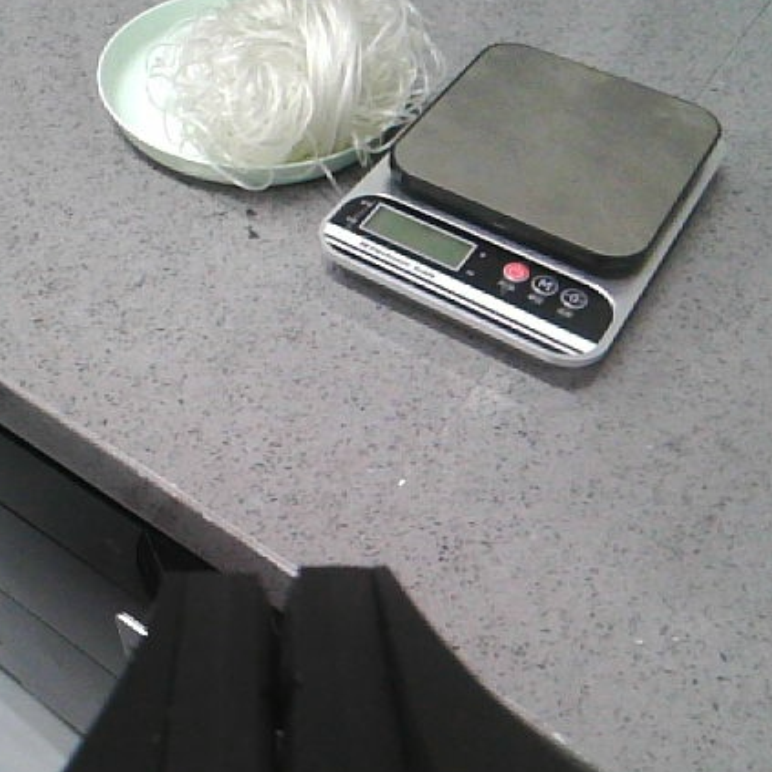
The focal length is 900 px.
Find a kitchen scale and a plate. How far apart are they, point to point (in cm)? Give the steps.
Kitchen scale: pixel (528, 207), depth ≈ 43.3 cm
Plate: pixel (123, 70), depth ≈ 54.1 cm
Offset across the image ≈ 23.5 cm
Depth offset = 54.1 - 43.3 = 10.8 cm
Straight-line distance = √(offset across the image² + depth offset²) = √(23.5² + 10.8²) = 25.9 cm
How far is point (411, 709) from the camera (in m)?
0.083
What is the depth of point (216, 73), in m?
0.471
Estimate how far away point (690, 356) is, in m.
0.423
